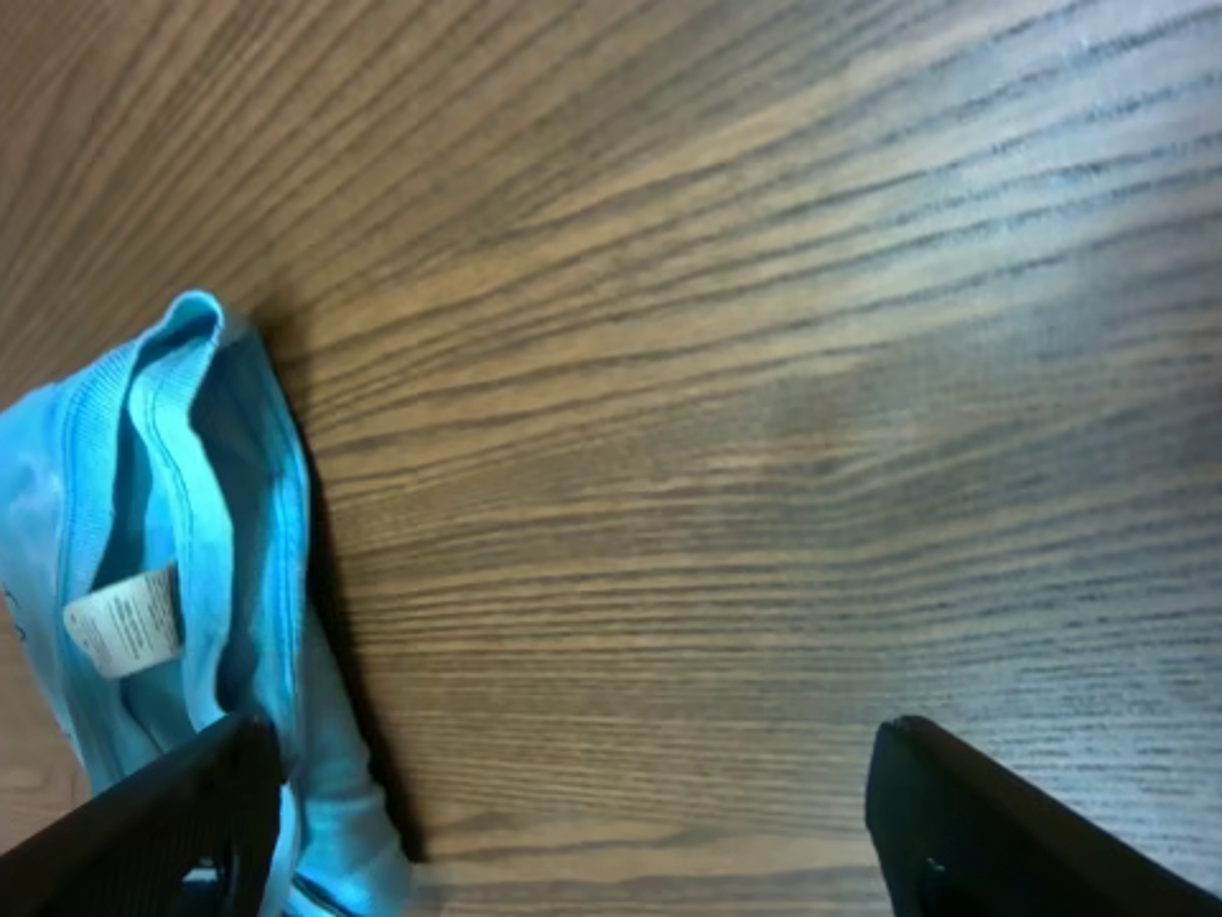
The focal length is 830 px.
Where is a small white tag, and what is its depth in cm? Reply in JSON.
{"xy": [126, 615], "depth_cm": 25.1}
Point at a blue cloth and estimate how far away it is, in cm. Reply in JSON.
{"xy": [131, 475], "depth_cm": 25.3}
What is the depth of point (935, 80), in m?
0.148
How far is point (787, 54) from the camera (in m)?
0.161
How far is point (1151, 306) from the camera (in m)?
0.139
